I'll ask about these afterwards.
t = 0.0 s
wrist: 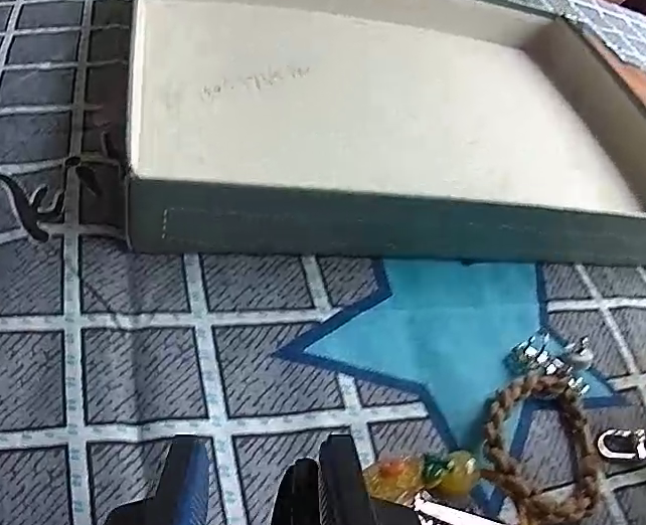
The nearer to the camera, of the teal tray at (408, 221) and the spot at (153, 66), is the teal tray at (408, 221).
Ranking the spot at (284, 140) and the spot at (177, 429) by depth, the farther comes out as the spot at (284, 140).
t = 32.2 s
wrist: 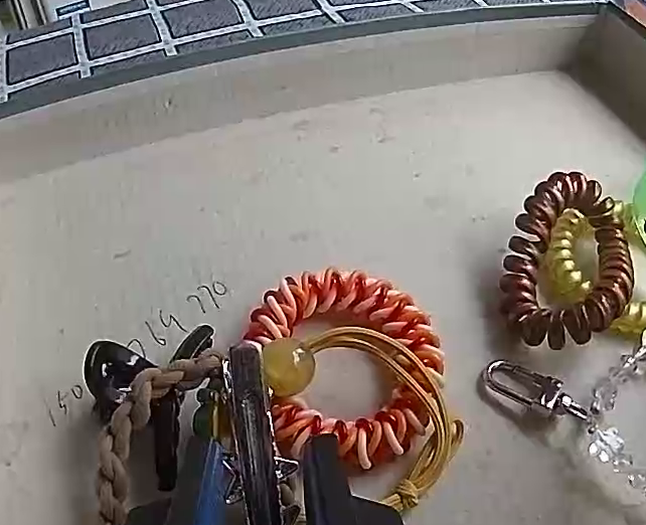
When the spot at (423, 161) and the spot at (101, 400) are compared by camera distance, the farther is the spot at (423, 161).
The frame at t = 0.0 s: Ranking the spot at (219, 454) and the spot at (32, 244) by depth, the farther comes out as the spot at (32, 244).
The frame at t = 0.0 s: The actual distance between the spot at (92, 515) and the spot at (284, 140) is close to 0.18m.
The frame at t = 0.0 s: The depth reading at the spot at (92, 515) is 0.15m.
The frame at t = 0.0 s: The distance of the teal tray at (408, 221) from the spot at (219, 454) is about 0.11m.
